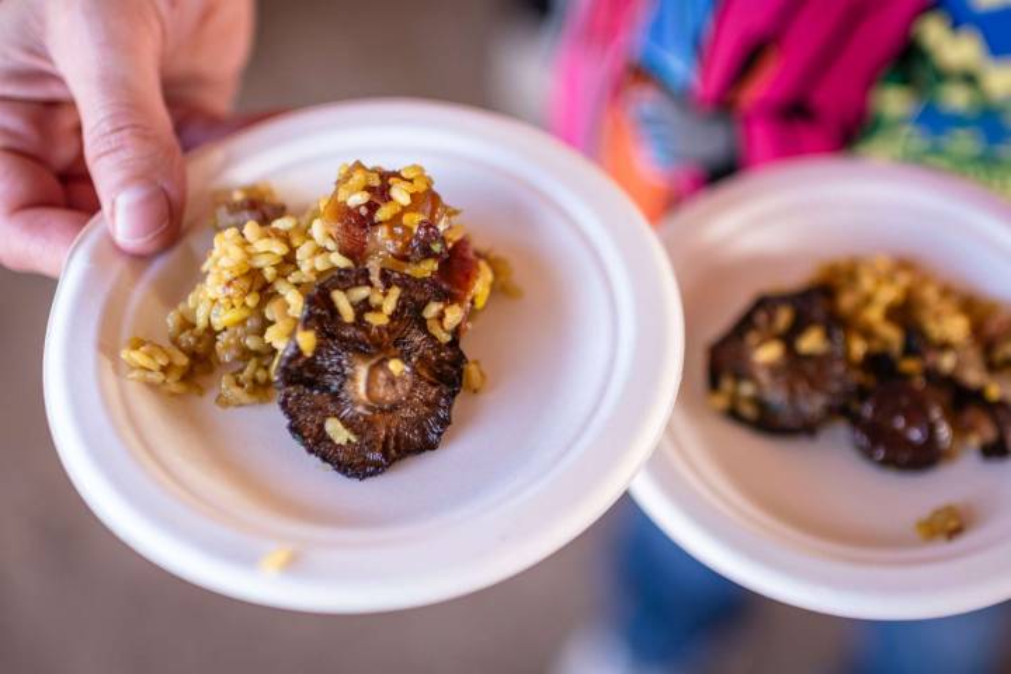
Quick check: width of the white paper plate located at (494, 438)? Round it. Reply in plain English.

Maybe 17 centimeters.

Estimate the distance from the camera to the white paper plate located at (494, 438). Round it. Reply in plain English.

Depth: 37 centimeters.

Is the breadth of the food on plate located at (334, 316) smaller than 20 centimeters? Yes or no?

yes

